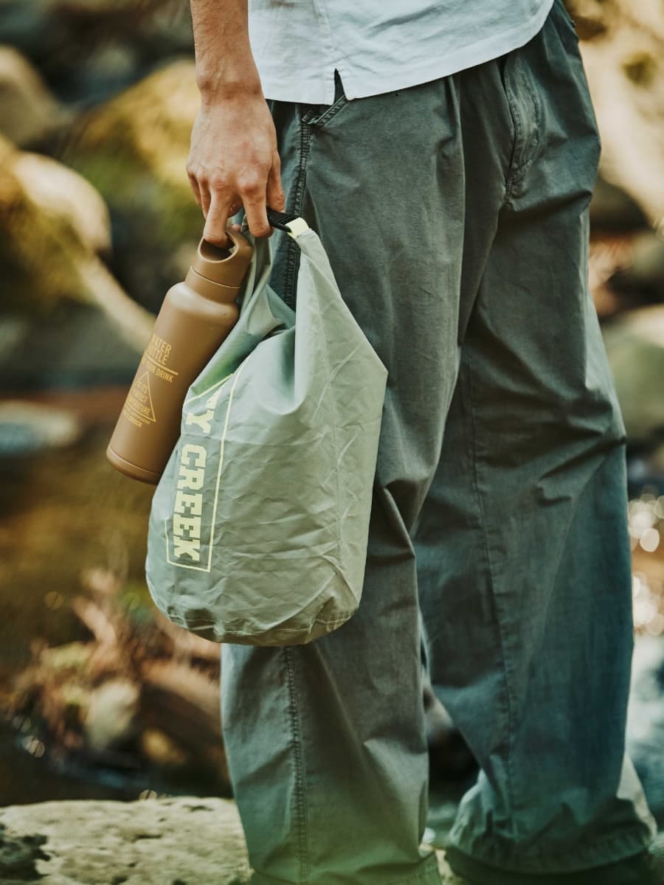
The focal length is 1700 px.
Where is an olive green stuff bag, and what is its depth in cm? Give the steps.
Pixel: (274, 470)
Opposite edges: (238, 640), (316, 236)
Span in pixels = √((316 - 238)² + (640 - 236)²) = 411 px
Actual span ≈ 38.3 cm
Distance = focal length · actual span / span in pixels = 1700 · 38.3 / 411 = 158.4 cm
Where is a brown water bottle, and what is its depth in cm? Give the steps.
Pixel: (177, 358)
Opposite edges: (125, 473), (235, 231)
Span in pixels = √((235 - 125)² + (473 - 231)²) = 266 px
Actual span ≈ 25.8 cm
Distance = focal length · actual span / span in pixels = 1700 · 25.8 / 266 = 164.9 cm
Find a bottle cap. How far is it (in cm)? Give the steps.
Pixel: (223, 260)
Opposite edges: (192, 269), (251, 251)
Span in pixels = √((251 - 192)² + (269 - 251)²) = 62 px
Actual span ≈ 6.0 cm
Distance = focal length · actual span / span in pixels = 1700 · 6.0 / 62 = 164.5 cm
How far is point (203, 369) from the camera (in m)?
1.630
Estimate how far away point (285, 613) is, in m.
1.587
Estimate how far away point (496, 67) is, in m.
1.706
